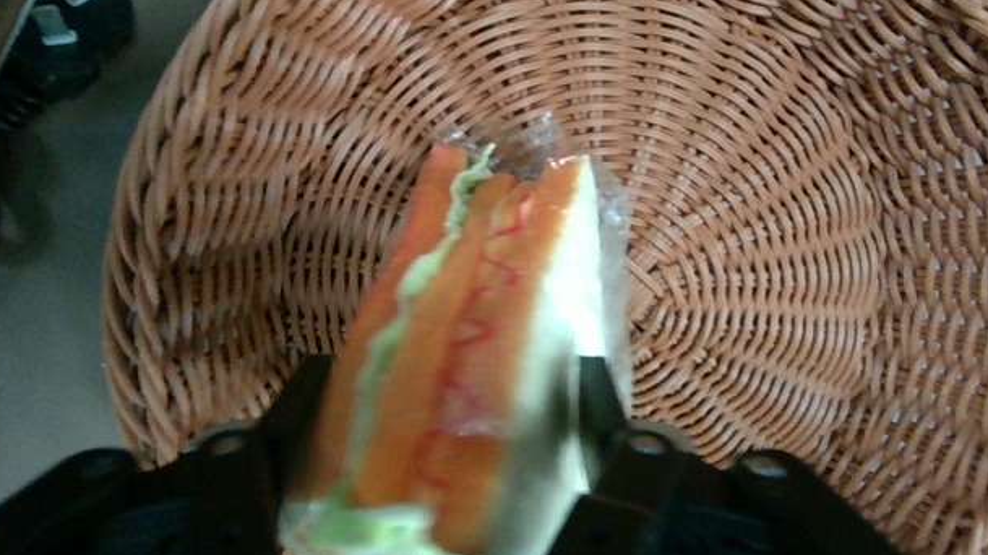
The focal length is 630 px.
Can you tell me the distance from the gripper's fingers to the woven basket at (761, 109) (inches)? Answer in JSON.
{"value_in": 5.4}
What move in the gripper's own frame would carry the fingertips to the sandwich at (485, 322) (inches)? Answer in JSON. Use signs: + is left and down and forward.
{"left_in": -0.3, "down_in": -1.0, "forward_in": -0.8}
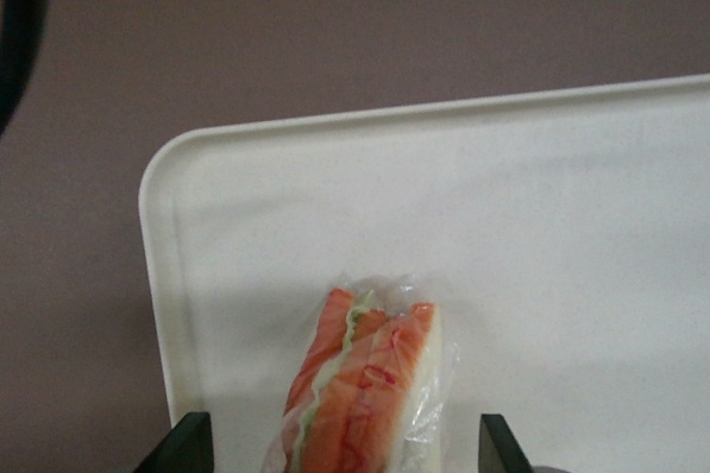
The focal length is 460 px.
Can you tell me the distance from the gripper's fingers to the cream tray at (595, 221) (inches)? Answer in JSON.
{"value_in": 5.8}
What move in the gripper's own frame would carry the fingertips to the sandwich at (357, 422) (inches)? Answer in JSON. Count left and down and forward as positive.
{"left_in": -0.1, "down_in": -0.2, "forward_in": -0.4}
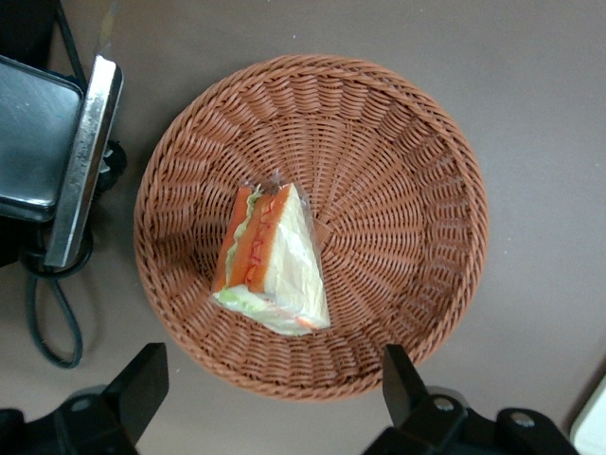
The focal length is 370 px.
Can you tell me the distance from the gripper's fingers to the sandwich (inches)? Answer in JSON.
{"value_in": 3.4}
What move in the gripper's own frame would carry the fingertips to the basket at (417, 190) (inches)? Answer in JSON. Count left and down and forward as positive.
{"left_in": -4.6, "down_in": -2.4, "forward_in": 7.4}
